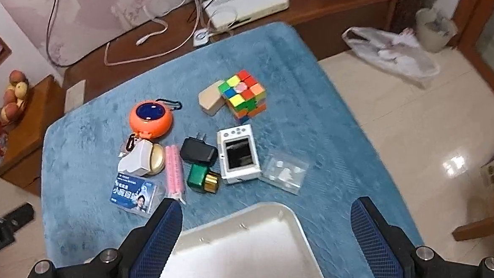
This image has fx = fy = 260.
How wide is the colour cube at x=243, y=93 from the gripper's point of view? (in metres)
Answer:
0.060 m wide.
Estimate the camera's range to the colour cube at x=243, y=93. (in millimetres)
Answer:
It's about 393 mm away.
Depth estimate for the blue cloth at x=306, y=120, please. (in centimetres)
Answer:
Depth: 42.1 cm.
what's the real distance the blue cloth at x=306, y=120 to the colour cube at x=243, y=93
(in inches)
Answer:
I'd say 4.4 in.
